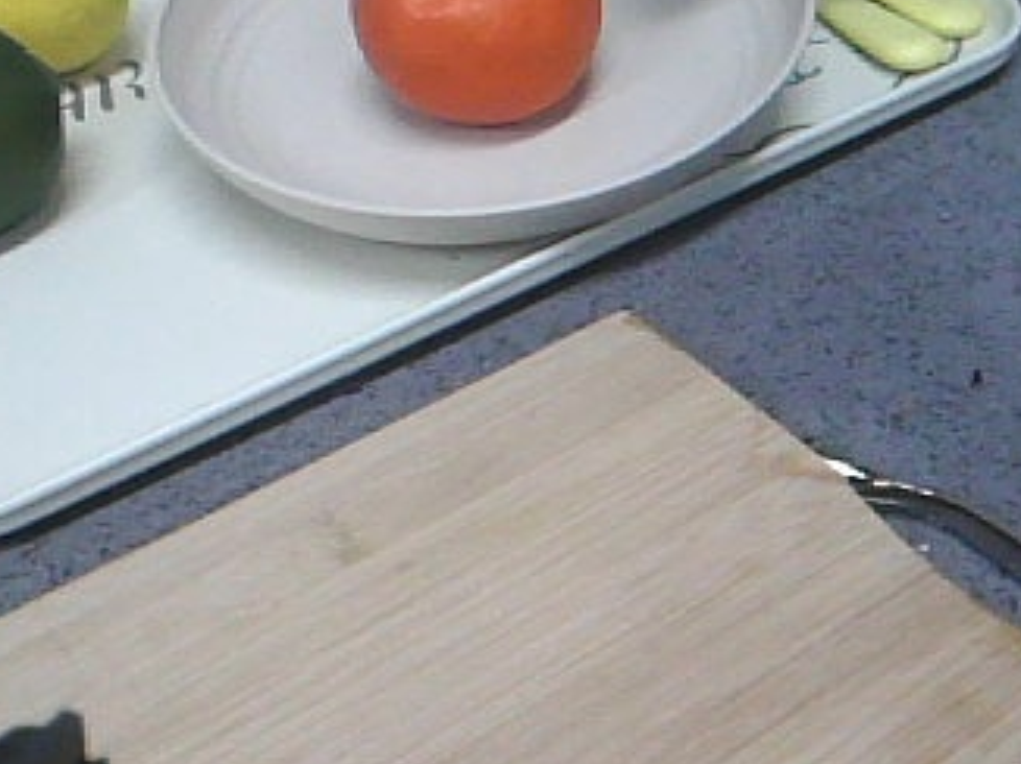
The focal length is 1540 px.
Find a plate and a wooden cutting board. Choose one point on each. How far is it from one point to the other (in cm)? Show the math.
Plate: pixel (270, 89), depth ≈ 50.6 cm
Wooden cutting board: pixel (515, 727), depth ≈ 29.4 cm
Difference in the image plane ≈ 19.3 cm
Depth difference = 50.6 - 29.4 = 21.2 cm
Straight-line distance = sqrt(difference in the image plane^2 + depth difference^2) = sqrt(19.3^2 + 21.2^2) = 28.7 cm
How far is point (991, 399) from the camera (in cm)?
37.3
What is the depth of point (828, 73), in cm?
49.0
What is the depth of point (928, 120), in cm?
47.0
